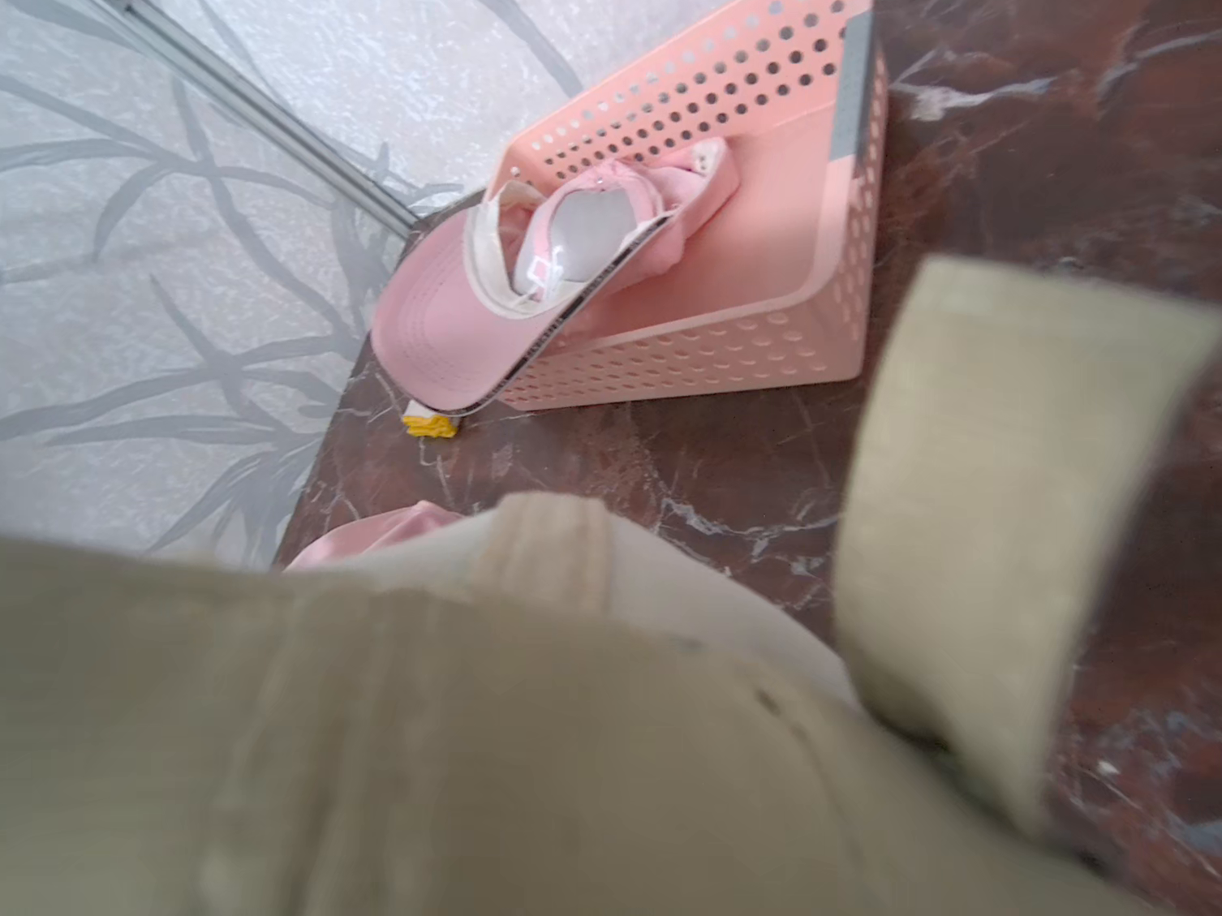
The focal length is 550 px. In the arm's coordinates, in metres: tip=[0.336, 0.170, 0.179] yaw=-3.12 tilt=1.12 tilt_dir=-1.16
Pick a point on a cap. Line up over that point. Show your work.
Cap: pixel (441, 749)
Where the gripper would land: (890, 766)
Error right in the picture: about 0.012 m (as if seen from straight overhead; perspective puts the point's pixel left of the landing spot)
Error up in the picture: about -0.001 m
Picture right, in the arm's axes = (cos(yaw), sin(yaw)) = (cos(-3.12), sin(-3.12)) = (-1.000, -0.022)
Picture up, in the arm's axes = (-sin(yaw), cos(yaw)) = (0.022, -1.000)
Move = error right * picture right + error up * picture up = 0.012 * (-1.000, -0.022) + (-0.001) * (0.022, -1.000) = (-0.012, 0.001) m
Target = tip + move = (0.336, 0.170) + (-0.012, 0.001) = (0.324, 0.171) m
Distance to move = sqrt((-0.012)^2 + 0.001^2) = 0.012 m
Already lined up (within 0.02 m)? 0.012 < 0.02, so yes
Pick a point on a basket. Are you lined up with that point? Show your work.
Basket: pixel (693, 351)
Where the gripper would land: (890, 766)
Error right in the picture: about -0.041 m
Error up in the picture: about 0.173 m
Picture right, in the arm's axes = (cos(yaw), sin(yaw)) = (cos(-3.12), sin(-3.12)) = (-1.000, -0.022)
Picture up, in the arm's axes = (-sin(yaw), cos(yaw)) = (0.022, -1.000)
Move = error right * picture right + error up * picture up = -0.041 * (-1.000, -0.022) + 0.173 * (0.022, -1.000) = (0.045, -0.172) m
Target = tip + move = (0.336, 0.170) + (0.045, -0.172) = (0.381, -0.002) m
Distance to move = sqrt(0.045^2 + (-0.172)^2) = 0.178 m
Lined up (within 0.02 m)? 0.178 >= 0.02, so no
